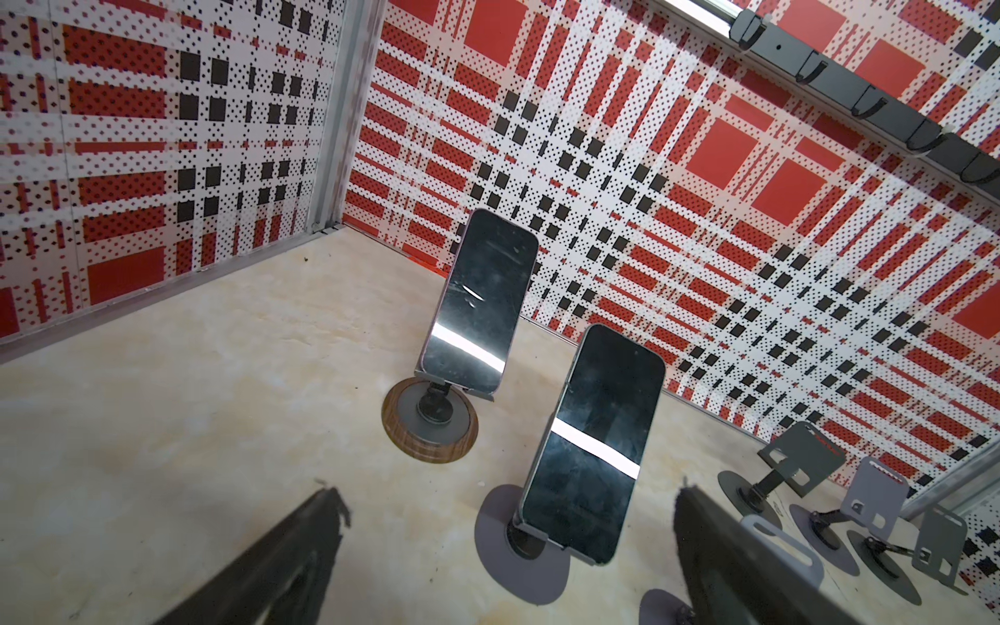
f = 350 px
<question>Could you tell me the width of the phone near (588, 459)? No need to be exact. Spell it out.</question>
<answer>Seventy-two millimetres</answer>
